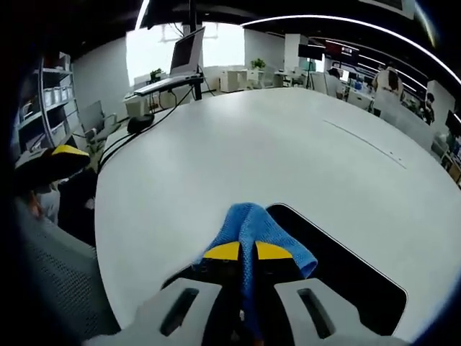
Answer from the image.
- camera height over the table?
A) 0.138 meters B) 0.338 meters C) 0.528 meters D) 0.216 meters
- A)
